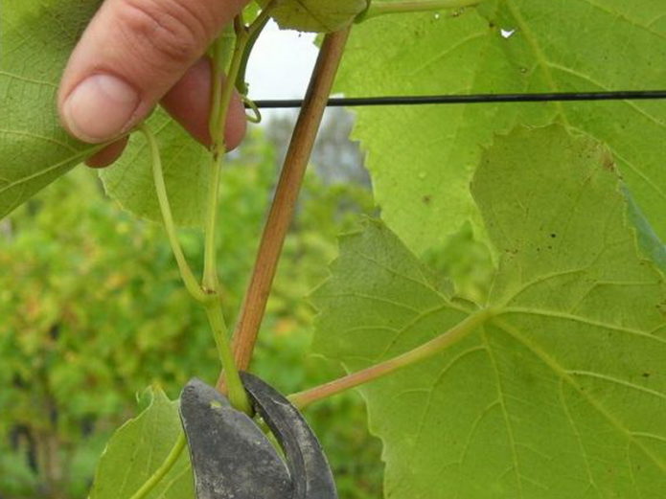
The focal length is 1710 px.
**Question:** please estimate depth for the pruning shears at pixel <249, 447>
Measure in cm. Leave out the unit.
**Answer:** 36.3

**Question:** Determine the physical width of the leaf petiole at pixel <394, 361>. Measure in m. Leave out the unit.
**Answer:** 0.003

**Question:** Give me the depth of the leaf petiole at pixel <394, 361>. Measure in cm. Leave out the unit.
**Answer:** 42.6

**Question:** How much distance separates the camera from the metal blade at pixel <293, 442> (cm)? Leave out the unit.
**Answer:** 37.3

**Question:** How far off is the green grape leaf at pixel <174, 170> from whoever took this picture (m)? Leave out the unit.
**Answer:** 0.475

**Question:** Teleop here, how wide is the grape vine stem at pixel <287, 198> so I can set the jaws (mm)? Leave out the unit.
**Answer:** 5

